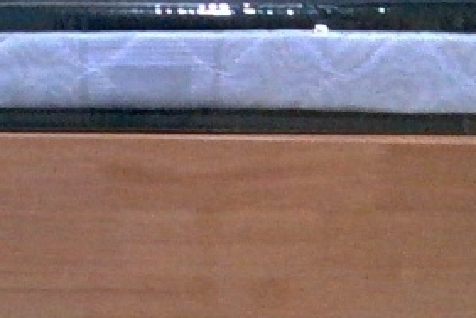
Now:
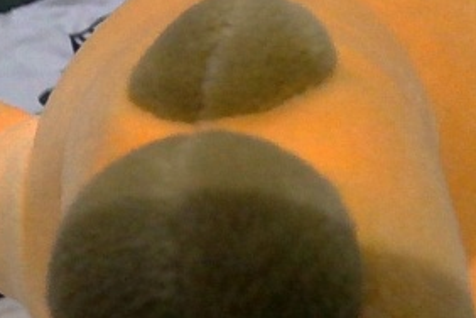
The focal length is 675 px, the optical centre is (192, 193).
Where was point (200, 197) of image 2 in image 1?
moved
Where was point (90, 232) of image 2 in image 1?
moved
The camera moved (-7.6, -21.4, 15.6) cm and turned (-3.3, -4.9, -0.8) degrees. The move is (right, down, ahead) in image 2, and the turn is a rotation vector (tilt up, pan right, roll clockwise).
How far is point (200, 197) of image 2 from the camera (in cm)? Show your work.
Match in image 1: it moved, so can't triangulate
Estimated depth ≈ 7.4 cm
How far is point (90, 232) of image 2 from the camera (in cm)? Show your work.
Match in image 1: it moved, so can't triangulate
Estimated depth ≈ 7.7 cm
